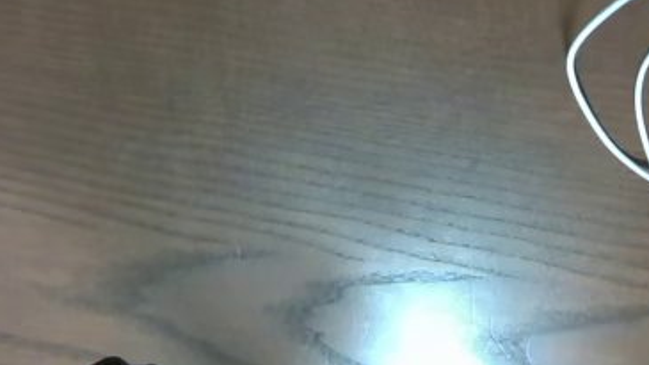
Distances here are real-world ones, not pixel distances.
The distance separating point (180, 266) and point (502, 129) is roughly 17.3 centimetres.
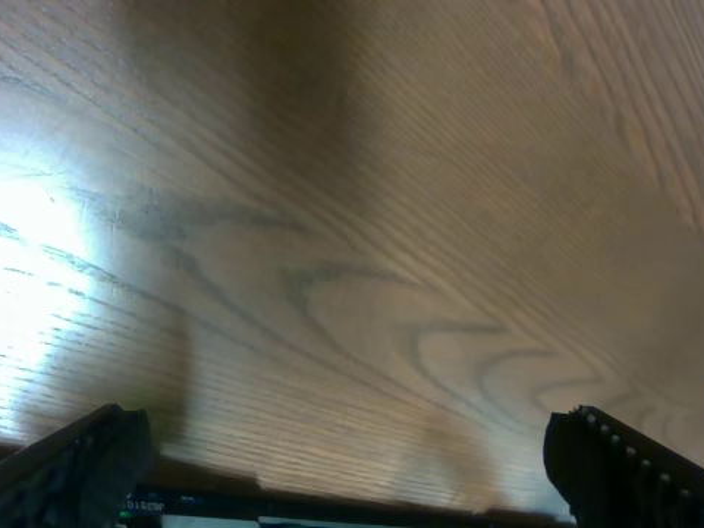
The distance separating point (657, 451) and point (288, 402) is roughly 29.8 centimetres.
